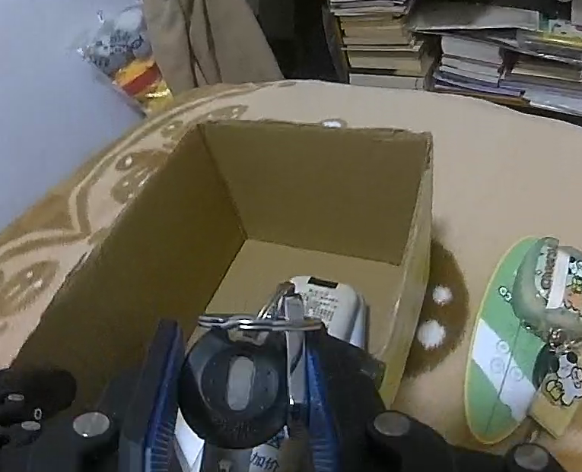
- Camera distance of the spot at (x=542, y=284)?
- 24.0cm
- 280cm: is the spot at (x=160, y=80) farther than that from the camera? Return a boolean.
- False
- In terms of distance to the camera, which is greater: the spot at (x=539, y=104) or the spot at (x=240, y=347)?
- The spot at (x=539, y=104)
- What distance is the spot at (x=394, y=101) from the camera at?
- 47.8cm
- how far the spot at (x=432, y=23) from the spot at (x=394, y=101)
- 65.5cm
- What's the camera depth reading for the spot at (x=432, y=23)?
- 98.3cm
